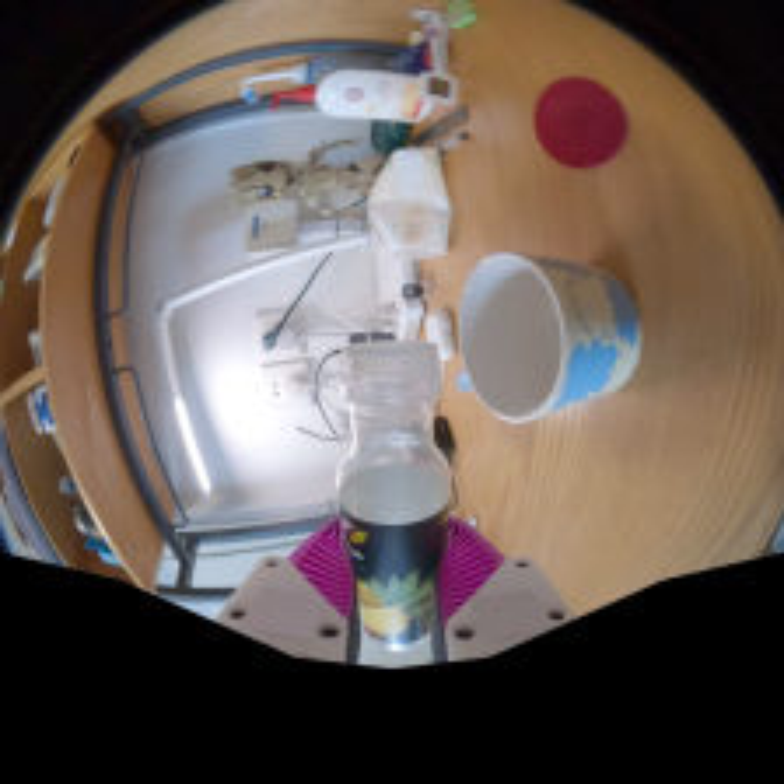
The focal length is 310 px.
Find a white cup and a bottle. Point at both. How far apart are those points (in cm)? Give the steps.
White cup: pixel (537, 337), depth ≈ 17.4 cm
Bottle: pixel (393, 477), depth ≈ 9.8 cm
Gap in the image plane ≈ 10.9 cm
Depth gap = 17.4 - 9.8 = 7.6 cm
Distance = √(gap in the image plane² + depth gap²) = √(10.9² + 7.6²) = 13.3 cm
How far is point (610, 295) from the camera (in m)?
0.117
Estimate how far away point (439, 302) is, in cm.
37.0
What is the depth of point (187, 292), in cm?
35.9
